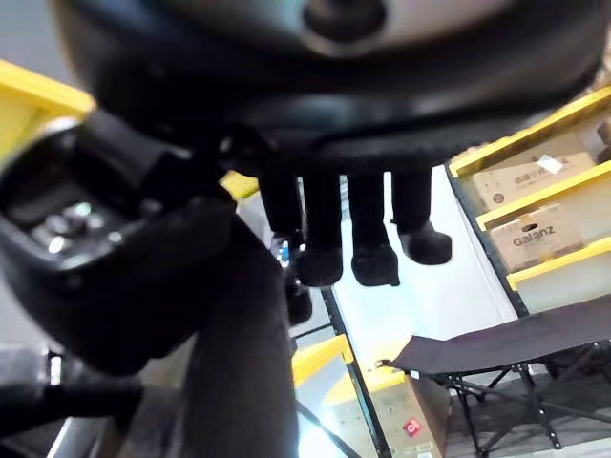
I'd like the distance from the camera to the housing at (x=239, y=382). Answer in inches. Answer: 2.1 in
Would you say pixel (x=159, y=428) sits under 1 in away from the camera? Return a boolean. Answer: false
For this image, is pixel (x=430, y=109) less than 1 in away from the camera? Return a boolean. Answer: false
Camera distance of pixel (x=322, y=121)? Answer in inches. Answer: 2.1 in
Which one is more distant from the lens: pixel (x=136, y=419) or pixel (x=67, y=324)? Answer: pixel (x=136, y=419)
